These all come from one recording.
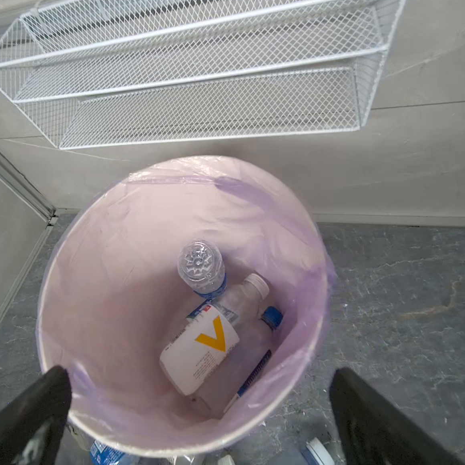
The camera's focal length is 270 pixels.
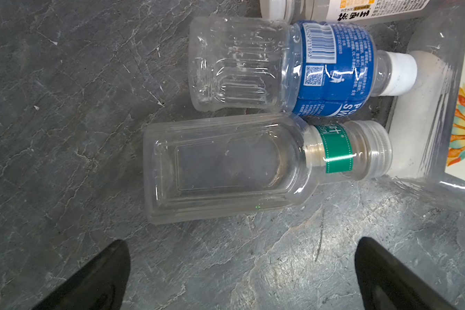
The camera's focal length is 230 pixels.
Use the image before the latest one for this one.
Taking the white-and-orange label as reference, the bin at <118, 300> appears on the left side in the photo.
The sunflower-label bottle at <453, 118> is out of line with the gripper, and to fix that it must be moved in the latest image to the left.
